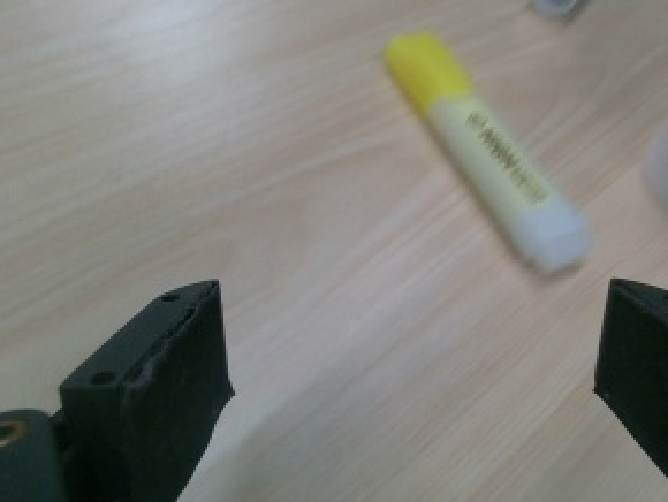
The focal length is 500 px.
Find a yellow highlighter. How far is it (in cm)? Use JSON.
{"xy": [535, 213], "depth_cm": 17.4}
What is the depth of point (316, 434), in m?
0.144
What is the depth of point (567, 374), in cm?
16.4
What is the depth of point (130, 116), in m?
0.192
